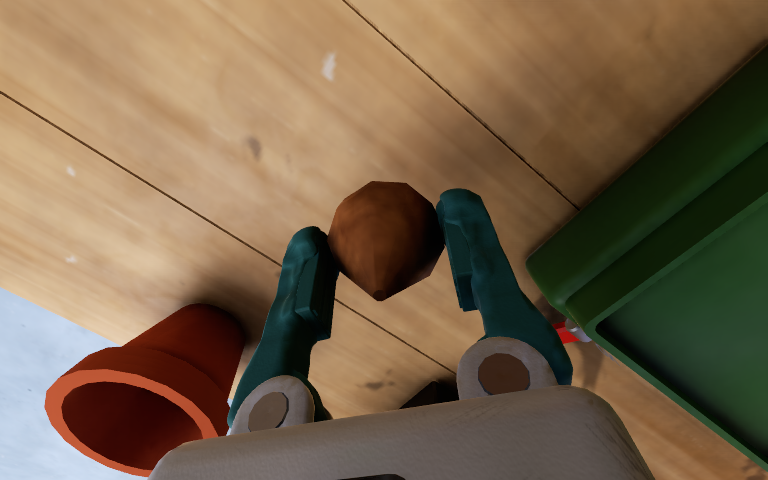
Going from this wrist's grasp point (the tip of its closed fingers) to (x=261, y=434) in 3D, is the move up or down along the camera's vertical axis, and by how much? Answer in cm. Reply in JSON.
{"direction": "down", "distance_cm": 3.4}

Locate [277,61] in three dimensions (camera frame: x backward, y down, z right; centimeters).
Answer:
(-17.0, -9.6, -5.7)

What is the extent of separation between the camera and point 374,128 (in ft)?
0.600

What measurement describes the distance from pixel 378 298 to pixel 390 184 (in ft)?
0.147

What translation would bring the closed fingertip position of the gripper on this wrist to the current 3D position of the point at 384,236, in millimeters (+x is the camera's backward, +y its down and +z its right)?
(25, 1, 0)

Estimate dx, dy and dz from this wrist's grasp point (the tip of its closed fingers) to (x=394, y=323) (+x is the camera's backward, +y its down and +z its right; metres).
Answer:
(-0.121, 0.067, 0.008)

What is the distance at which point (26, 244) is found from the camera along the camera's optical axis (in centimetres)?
22.7

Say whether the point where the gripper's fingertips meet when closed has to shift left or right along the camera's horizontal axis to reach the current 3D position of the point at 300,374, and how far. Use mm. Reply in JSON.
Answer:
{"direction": "left", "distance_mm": 22}

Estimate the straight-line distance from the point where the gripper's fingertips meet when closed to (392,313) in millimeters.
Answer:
131

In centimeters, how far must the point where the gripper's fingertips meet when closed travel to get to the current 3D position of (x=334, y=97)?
9.8

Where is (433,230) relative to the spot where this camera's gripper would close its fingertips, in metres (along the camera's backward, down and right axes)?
(0.014, -0.001, 0.017)

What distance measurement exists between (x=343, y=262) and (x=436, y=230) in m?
0.034

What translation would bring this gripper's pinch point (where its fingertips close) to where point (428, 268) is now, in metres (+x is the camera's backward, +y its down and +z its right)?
(0.009, 0.013, 0.015)

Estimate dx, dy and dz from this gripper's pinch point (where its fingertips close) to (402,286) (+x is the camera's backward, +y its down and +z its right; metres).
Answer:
(0.026, 0.017, 0.005)

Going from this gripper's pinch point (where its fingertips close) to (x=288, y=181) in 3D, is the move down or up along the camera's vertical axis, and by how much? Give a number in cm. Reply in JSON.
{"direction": "up", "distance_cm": 3.4}

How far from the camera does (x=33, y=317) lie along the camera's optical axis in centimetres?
142.9

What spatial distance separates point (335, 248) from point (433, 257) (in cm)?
3.4

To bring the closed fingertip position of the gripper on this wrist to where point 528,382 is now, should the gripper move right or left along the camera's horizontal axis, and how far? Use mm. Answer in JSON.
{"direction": "right", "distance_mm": 26}

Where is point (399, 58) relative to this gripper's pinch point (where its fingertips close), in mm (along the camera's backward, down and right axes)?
(-44, -93, 8)

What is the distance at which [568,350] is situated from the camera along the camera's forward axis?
24.9 cm
